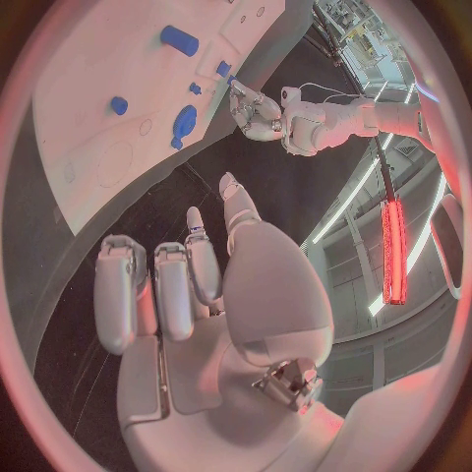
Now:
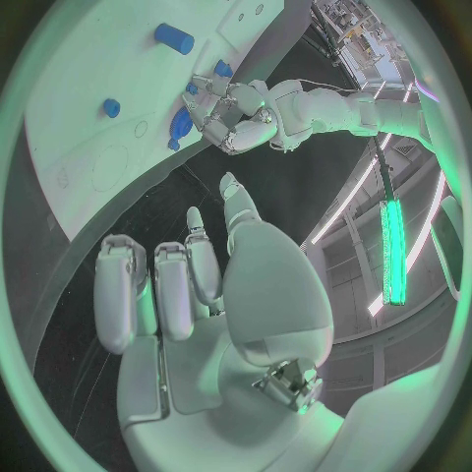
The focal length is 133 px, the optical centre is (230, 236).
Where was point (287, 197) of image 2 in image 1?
[288, 196]
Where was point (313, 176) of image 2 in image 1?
[314, 175]
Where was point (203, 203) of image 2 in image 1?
[204, 201]
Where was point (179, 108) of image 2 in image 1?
[182, 108]
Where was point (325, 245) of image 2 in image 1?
[326, 245]
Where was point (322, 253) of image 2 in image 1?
[322, 252]
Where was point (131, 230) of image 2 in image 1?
[133, 227]
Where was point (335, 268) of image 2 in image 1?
[336, 268]
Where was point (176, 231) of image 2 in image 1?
[177, 230]
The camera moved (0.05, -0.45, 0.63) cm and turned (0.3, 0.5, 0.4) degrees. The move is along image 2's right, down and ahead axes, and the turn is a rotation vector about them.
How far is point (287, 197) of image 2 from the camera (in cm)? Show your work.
In image 1: (288, 196)
Lens distortion: too large to triangulate
Estimated depth ≈ 91.0 cm
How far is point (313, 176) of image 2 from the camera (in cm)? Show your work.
In image 1: (314, 175)
Lens distortion: too large to triangulate
Estimated depth ≈ 78.6 cm
